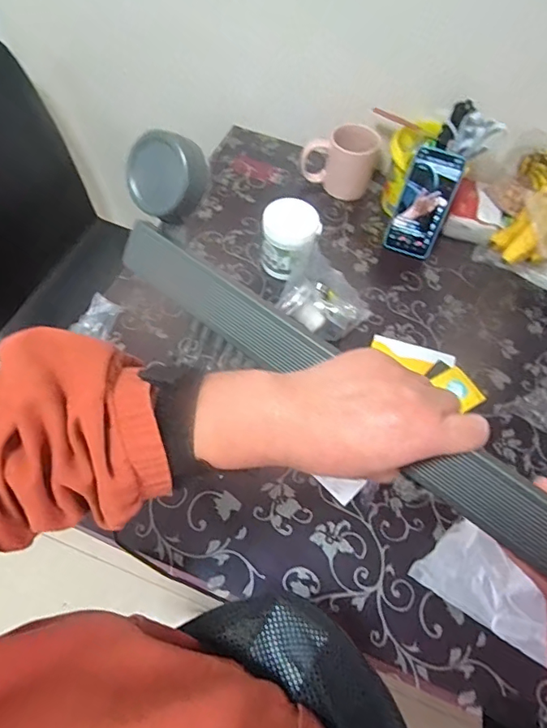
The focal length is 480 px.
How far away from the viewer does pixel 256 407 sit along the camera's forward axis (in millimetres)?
260

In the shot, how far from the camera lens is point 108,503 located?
0.777 feet

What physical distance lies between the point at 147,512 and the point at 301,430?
1.298ft

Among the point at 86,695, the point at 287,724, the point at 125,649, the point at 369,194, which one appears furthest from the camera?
the point at 369,194

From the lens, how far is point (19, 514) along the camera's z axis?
245mm

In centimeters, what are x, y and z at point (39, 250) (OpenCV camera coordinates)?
(-56.4, -27.3, 116.4)

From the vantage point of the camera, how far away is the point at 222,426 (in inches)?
9.99

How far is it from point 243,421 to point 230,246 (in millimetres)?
619

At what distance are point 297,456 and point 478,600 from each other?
0.415 meters

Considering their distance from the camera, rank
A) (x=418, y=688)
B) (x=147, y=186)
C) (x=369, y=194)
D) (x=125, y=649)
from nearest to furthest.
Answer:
(x=125, y=649), (x=147, y=186), (x=418, y=688), (x=369, y=194)

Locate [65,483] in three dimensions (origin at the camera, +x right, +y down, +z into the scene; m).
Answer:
(-0.102, 0.059, 0.238)

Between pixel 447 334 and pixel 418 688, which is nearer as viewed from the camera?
pixel 418 688

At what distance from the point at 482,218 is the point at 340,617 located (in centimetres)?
67.4

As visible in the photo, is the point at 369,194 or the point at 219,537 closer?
the point at 219,537

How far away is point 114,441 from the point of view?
0.769 feet

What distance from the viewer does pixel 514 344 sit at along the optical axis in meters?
0.753

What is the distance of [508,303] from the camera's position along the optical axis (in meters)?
0.796

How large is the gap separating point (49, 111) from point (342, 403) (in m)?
1.089

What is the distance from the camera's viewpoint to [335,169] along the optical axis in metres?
0.869

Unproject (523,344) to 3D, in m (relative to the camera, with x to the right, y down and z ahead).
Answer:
(0.391, -0.031, 0.756)

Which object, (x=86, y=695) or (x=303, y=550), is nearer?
(x=86, y=695)

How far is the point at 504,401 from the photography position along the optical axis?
27.71 inches

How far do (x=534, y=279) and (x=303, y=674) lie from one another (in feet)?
2.375
